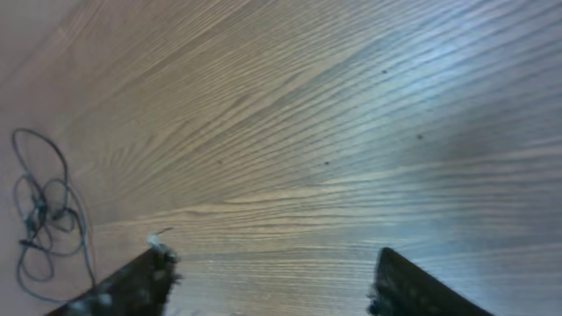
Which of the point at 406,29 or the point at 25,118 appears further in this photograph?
the point at 25,118

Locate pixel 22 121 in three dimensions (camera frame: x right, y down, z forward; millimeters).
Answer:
(-594, -82, 655)

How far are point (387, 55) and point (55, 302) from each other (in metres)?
0.94

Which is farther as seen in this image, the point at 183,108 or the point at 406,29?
the point at 183,108

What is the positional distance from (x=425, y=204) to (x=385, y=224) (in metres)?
0.04

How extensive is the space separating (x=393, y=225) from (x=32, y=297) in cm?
97.7

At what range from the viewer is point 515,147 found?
222mm

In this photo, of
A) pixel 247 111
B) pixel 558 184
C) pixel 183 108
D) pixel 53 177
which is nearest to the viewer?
pixel 558 184

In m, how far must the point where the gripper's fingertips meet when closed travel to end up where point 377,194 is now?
0.21

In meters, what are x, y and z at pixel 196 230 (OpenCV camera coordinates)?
(-0.121, 0.108, 0.418)

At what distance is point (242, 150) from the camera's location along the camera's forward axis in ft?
1.16

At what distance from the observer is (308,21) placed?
0.946 feet

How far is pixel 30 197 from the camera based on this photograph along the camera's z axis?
697 mm

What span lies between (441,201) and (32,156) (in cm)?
82.5

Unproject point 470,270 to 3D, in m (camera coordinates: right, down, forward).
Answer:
(0.170, 0.101, 0.251)

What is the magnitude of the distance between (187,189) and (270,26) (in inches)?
9.77

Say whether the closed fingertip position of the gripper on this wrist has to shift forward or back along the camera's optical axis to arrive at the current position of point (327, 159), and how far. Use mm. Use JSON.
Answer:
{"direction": "forward", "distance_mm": 205}

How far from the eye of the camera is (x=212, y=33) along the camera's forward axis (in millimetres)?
349

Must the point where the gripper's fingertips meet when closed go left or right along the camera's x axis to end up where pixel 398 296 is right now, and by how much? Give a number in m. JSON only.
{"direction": "right", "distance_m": 0.033}

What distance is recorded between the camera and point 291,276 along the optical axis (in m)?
0.35

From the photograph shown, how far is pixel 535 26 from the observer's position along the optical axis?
20.6cm

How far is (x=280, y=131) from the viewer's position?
12.71 inches

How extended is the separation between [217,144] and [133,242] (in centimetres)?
28.1

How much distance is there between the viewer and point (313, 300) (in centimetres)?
33.7

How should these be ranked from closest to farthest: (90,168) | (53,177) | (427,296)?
1. (427,296)
2. (90,168)
3. (53,177)

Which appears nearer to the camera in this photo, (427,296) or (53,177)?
(427,296)

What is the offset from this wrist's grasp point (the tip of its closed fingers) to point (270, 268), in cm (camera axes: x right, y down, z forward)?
(-0.9, 10.6, 26.6)
